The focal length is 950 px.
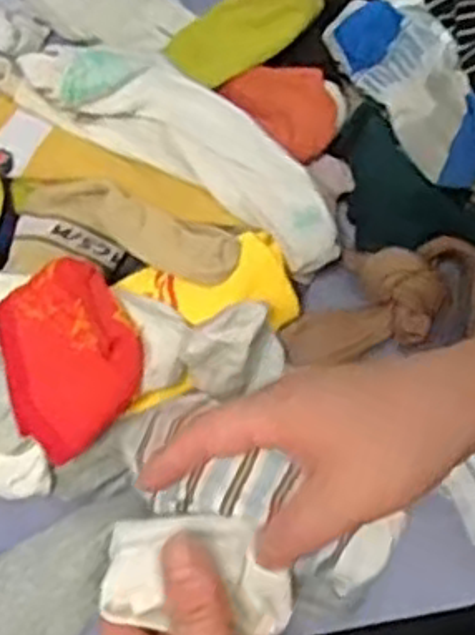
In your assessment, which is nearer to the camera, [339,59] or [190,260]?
[190,260]

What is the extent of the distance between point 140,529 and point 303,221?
0.727 feet

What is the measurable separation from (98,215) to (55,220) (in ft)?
0.09

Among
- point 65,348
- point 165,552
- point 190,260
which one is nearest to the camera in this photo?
point 165,552

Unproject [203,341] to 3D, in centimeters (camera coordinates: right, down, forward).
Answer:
(-1.7, 1.2, 48.3)

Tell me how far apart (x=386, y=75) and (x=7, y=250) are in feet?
0.91

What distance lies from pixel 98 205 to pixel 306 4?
20.1 cm

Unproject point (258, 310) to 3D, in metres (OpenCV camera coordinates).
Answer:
(0.011, -0.004, 0.493)

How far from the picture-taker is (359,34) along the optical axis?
620 mm

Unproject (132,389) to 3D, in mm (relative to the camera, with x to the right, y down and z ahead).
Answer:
(-55, 37, 503)

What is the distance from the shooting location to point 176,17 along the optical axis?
73.6 cm

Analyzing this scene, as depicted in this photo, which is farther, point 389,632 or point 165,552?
point 389,632

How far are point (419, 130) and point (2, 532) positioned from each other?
1.132 feet

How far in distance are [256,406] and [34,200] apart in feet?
0.81

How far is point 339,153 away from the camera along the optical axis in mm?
641

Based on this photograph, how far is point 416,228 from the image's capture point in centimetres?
59.6

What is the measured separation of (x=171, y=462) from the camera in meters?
0.43

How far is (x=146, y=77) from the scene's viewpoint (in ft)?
1.94

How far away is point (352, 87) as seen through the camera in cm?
65.2

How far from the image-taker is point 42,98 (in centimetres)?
57.3

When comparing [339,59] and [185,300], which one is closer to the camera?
[185,300]

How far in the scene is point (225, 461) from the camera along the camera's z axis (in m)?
0.43

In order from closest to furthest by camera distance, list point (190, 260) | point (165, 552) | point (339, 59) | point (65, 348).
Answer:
point (165, 552)
point (65, 348)
point (190, 260)
point (339, 59)
